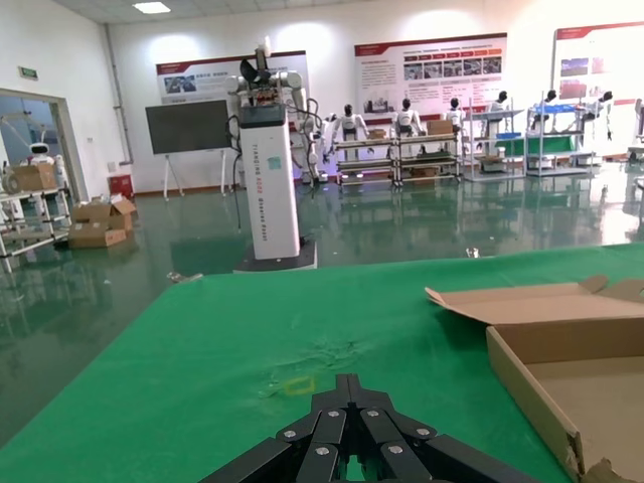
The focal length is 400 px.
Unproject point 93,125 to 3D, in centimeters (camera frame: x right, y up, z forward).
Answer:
(-365.8, 184.8, 632.7)

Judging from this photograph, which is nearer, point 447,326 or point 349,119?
point 447,326

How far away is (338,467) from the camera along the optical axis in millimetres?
121

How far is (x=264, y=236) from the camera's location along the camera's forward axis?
9.387ft

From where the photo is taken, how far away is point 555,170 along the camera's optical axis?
5.738 m

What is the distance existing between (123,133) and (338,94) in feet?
12.626

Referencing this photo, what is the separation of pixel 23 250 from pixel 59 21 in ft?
12.072

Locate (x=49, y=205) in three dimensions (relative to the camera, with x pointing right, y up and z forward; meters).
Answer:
(-3.448, 0.432, 5.001)

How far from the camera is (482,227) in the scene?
3694mm

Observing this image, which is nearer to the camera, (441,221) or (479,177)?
(441,221)

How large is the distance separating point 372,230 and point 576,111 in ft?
13.803

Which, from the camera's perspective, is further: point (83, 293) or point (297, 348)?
point (83, 293)

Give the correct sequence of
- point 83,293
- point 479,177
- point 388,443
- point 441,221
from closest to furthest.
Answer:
point 388,443
point 83,293
point 441,221
point 479,177

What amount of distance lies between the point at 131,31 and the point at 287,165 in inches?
219.79

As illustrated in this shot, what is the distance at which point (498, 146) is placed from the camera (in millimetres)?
5930

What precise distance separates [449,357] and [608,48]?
300.97 inches

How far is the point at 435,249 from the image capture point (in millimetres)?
3280

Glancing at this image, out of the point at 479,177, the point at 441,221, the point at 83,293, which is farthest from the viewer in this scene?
the point at 479,177

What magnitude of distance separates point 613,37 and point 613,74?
0.542 metres

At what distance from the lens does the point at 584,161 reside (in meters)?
5.945

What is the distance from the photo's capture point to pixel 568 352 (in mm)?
494

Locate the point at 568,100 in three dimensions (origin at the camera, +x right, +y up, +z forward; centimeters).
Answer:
(395.1, 221.5, 620.4)

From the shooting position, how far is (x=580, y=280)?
2.429ft
